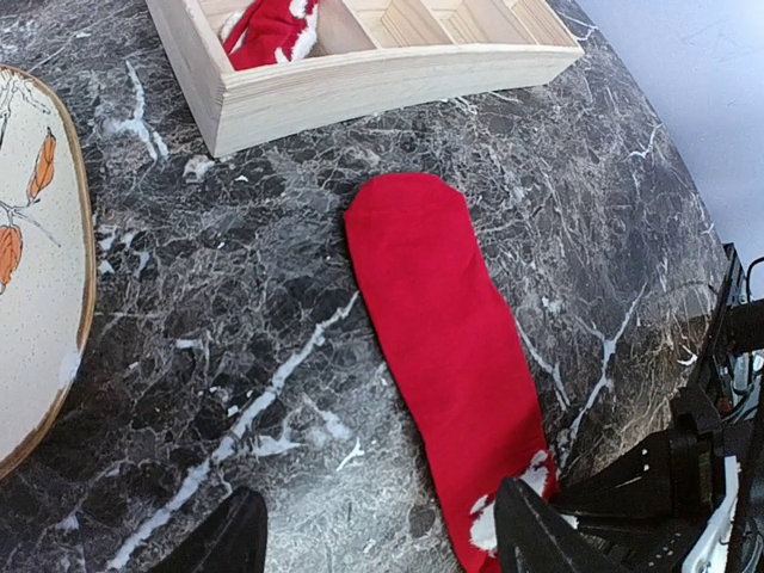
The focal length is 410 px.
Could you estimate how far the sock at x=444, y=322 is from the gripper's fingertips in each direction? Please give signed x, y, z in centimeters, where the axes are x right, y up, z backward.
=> (3.4, 3.5, -11.1)
